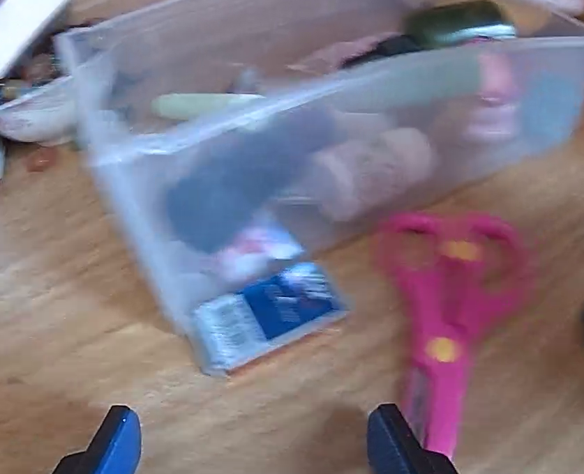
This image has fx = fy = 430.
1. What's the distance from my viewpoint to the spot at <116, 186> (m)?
Its depth is about 0.097 m.
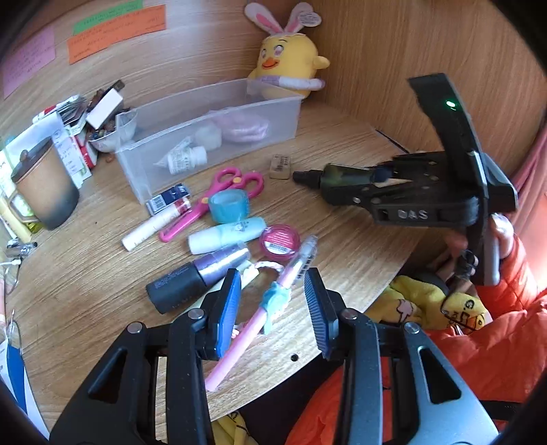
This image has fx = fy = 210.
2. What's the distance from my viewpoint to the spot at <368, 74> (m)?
Its depth is about 0.318 m.
